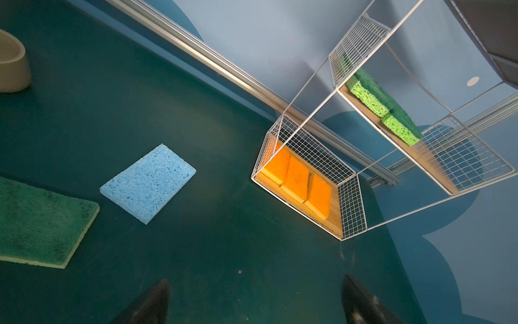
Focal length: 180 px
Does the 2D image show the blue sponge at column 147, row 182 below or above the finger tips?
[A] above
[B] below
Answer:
[A]
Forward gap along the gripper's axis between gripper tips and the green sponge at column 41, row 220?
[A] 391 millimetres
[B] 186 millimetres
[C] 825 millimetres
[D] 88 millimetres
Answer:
[D]
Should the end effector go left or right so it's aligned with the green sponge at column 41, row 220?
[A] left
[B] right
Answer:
[A]
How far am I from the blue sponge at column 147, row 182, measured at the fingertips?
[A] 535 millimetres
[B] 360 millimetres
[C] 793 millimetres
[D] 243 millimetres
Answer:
[D]
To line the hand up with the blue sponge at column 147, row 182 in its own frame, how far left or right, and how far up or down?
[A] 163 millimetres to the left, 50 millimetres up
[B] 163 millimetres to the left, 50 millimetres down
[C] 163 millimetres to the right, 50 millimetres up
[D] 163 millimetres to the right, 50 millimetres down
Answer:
[B]
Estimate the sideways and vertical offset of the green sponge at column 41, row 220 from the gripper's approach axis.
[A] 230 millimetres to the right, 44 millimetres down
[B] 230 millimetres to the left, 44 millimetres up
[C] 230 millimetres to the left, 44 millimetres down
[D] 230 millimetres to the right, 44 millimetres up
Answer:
[C]
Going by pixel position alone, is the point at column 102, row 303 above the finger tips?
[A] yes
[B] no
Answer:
[B]
